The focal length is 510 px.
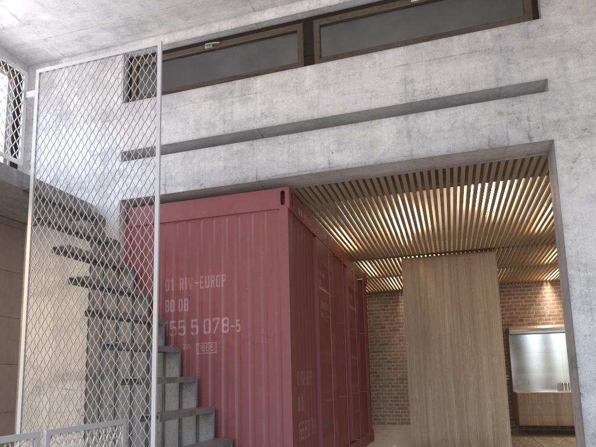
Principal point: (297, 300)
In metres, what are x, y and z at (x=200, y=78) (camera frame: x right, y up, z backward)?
(-1.07, 2.44, -5.60)

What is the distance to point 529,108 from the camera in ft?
14.6

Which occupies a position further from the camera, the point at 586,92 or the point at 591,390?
the point at 586,92

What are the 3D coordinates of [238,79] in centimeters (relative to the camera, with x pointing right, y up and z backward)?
(-63, 235, -543)

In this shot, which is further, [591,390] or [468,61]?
[468,61]

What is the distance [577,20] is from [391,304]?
8.40m

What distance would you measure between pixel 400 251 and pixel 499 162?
3397 mm

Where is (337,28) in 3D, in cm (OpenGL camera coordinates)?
(40, 277, -520)

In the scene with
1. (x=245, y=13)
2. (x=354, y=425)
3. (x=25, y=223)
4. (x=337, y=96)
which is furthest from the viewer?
(x=354, y=425)

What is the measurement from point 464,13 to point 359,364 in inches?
204

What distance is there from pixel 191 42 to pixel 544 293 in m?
9.29

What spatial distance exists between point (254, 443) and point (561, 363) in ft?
27.7

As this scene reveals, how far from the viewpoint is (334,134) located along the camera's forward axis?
495 cm

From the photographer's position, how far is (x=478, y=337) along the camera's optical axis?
8002 mm

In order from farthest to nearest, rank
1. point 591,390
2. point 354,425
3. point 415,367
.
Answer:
point 415,367 → point 354,425 → point 591,390

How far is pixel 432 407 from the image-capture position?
8.06 meters

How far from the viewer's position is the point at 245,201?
5.24 meters

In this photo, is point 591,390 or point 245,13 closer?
point 591,390

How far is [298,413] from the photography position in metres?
5.07

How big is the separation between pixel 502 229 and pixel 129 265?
4.96 m

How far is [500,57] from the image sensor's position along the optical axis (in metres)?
4.58

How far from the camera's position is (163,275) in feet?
17.8

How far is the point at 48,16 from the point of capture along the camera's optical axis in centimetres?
539
